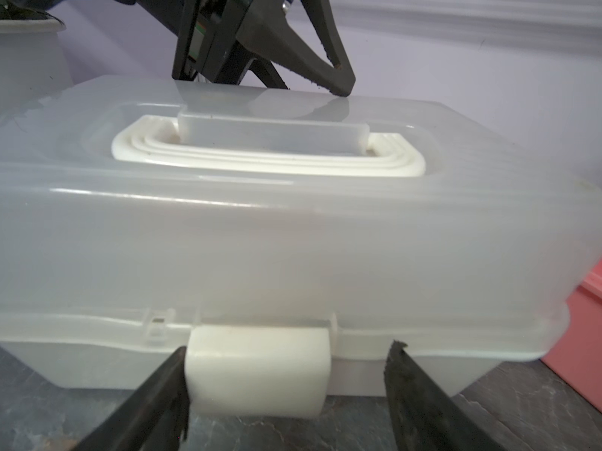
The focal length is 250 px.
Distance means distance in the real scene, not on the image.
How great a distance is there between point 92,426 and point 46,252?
0.109m

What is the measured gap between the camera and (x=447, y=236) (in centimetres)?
8.9

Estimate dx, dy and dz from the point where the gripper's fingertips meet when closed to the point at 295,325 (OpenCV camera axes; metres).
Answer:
(0.003, -0.011, 0.008)

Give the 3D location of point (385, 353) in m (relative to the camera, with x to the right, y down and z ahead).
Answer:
(0.037, 0.052, 0.114)

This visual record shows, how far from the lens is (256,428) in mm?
138

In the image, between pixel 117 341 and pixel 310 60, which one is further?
pixel 310 60

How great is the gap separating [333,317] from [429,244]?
0.044 metres

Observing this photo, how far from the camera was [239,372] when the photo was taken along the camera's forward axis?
0.290 ft

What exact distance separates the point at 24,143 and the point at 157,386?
0.300ft

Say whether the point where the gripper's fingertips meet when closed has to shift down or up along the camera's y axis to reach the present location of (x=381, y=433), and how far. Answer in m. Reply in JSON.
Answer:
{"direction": "down", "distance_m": 0.057}

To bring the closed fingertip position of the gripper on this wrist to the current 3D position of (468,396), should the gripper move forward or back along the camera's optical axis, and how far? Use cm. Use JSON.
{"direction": "forward", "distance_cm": 6.8}

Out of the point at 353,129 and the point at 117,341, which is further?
the point at 353,129

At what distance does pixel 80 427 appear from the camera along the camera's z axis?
0.128 m

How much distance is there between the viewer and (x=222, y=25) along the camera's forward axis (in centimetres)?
12.2

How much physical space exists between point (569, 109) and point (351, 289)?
406 millimetres

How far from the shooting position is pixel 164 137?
107 millimetres

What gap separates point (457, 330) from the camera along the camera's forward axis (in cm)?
11.1

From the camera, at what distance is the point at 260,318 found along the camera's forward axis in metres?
0.100

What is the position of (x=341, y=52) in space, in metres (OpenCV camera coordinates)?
(0.022, -0.088, 0.138)

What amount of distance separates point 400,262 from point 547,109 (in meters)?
0.391

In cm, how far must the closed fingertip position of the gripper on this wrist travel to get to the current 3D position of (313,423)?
7.2

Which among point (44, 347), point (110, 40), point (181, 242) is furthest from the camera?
point (110, 40)

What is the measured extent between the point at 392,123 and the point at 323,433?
160mm

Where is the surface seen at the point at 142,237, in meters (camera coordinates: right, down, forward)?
(-0.051, 0.004, 0.078)

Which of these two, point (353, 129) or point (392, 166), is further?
point (353, 129)

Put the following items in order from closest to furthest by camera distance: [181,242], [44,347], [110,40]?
1. [181,242]
2. [44,347]
3. [110,40]

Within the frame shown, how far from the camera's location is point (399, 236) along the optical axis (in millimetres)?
87
